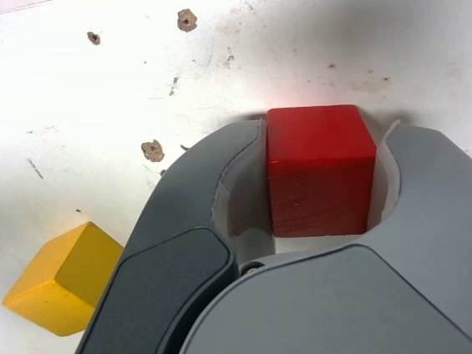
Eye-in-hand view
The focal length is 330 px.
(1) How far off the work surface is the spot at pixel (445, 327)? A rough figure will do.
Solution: 105 mm
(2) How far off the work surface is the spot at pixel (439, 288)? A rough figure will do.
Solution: 99 mm
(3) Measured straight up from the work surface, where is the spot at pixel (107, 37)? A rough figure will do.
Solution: 0 mm
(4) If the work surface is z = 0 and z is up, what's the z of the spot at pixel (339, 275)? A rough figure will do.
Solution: 95 mm
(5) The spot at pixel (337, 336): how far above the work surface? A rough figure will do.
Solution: 106 mm
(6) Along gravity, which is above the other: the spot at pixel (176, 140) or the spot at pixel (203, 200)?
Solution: the spot at pixel (203, 200)
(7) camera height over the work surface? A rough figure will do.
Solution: 132 mm
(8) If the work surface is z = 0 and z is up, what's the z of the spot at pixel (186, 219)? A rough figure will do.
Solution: 75 mm
